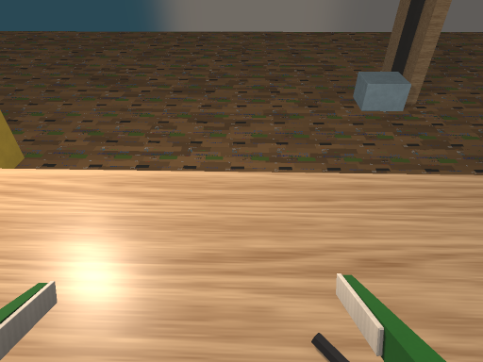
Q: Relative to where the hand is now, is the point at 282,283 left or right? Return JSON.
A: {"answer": "right"}
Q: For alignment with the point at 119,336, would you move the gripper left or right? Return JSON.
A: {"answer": "left"}
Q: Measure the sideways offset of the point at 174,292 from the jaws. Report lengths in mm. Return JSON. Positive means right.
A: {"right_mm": -30}
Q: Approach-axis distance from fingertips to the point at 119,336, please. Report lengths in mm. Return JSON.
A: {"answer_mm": 98}
